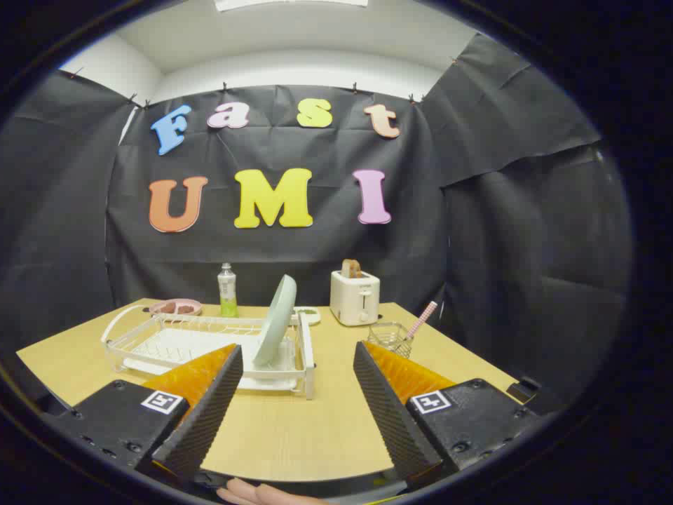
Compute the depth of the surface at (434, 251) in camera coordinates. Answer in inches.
Approx. 41.9 inches
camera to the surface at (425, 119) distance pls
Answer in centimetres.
Approx. 107.4 centimetres
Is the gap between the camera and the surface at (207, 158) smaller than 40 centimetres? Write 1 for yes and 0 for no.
0
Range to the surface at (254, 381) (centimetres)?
Approx. 30.6 centimetres
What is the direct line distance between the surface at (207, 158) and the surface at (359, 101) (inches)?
Approx. 37.2 inches
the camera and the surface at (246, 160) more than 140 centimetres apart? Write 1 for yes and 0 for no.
0
